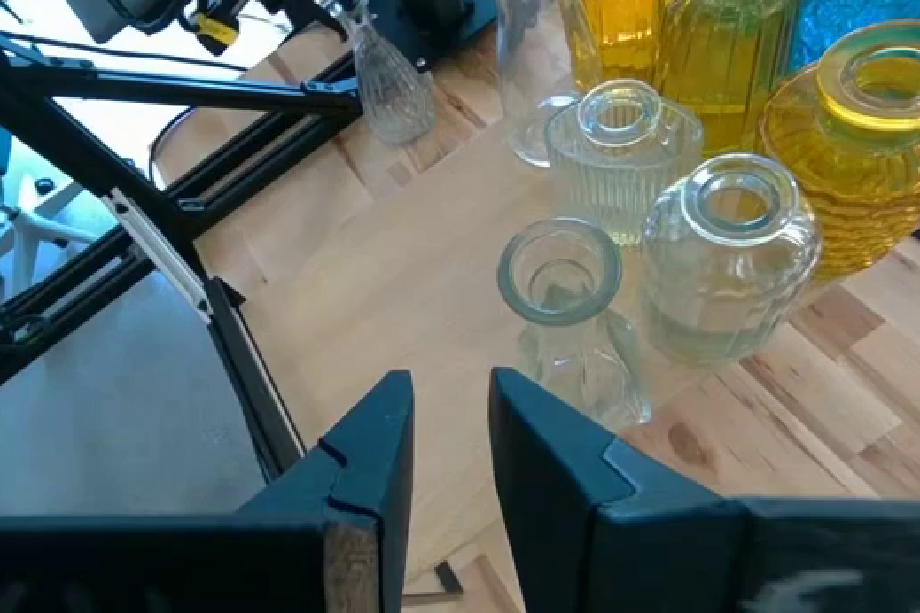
The gripper-frame move from the fingertips to the yellow tag is 149 millimeters to the left, 92 millimeters up and 379 millimeters forward.
The gripper-frame move from the fingertips to the yellow vase at (x=855, y=126) is 147 millimeters to the right, 41 millimeters up and 108 millimeters forward.
